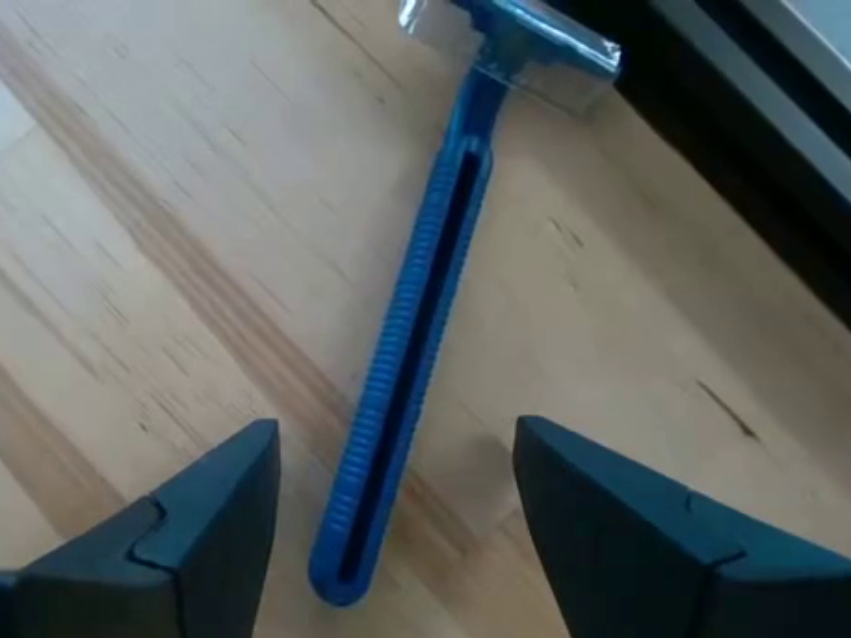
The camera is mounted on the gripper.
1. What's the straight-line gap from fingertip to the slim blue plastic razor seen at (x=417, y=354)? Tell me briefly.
Around 1.5 centimetres to the slim blue plastic razor seen at (x=417, y=354).
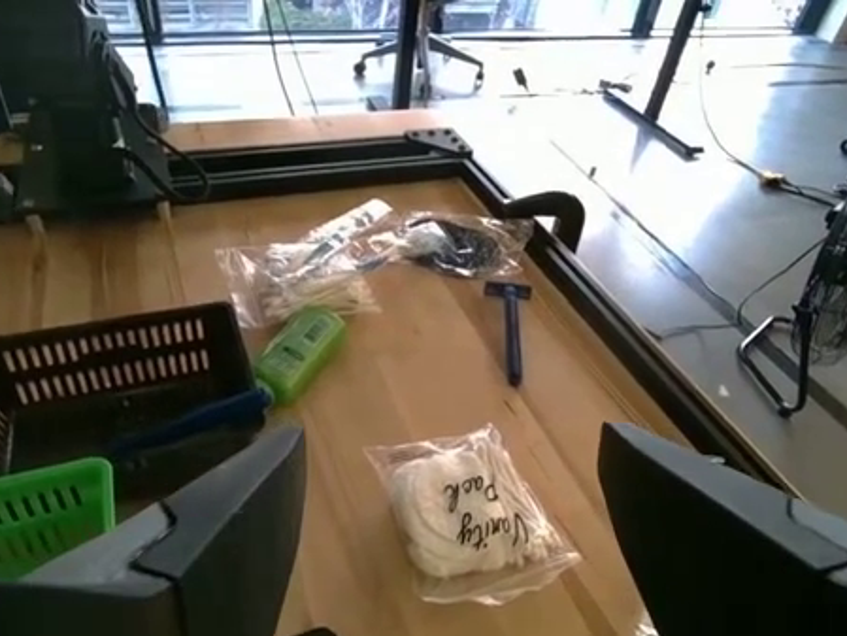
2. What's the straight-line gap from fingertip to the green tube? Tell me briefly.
Around 31.5 centimetres to the green tube.
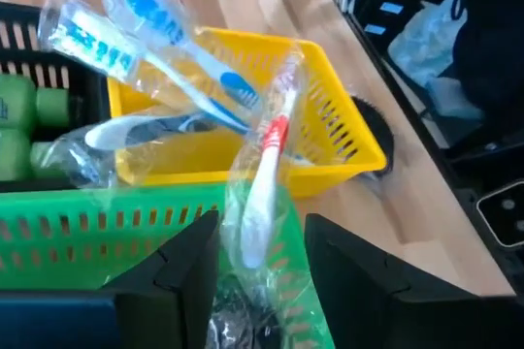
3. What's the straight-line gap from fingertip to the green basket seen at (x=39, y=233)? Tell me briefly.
Around 9.0 centimetres to the green basket seen at (x=39, y=233).
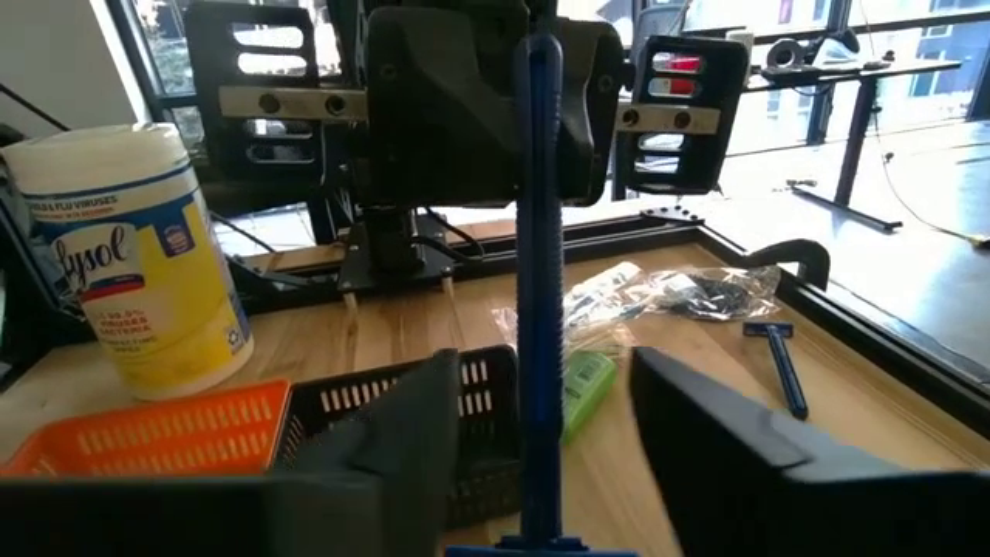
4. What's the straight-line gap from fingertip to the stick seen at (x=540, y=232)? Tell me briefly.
Around 3.0 centimetres to the stick seen at (x=540, y=232).
